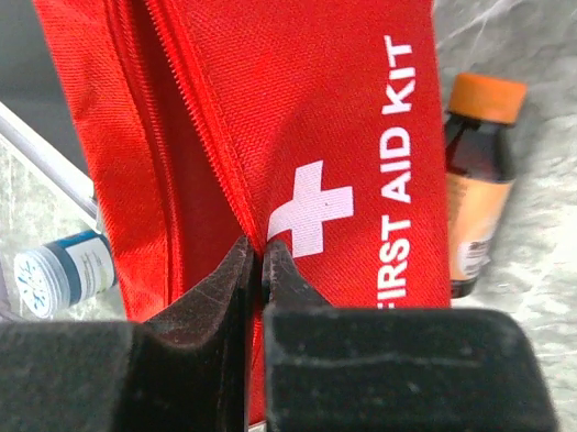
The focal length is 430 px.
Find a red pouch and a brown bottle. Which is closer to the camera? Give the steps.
Red pouch: at (252, 93), depth ≈ 12.7 cm
Brown bottle: at (486, 103), depth ≈ 17.6 cm
Comparison: 12.7 < 17.6
Closer: red pouch
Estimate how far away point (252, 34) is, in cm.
12.7
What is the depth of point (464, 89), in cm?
18.1
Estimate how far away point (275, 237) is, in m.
0.14
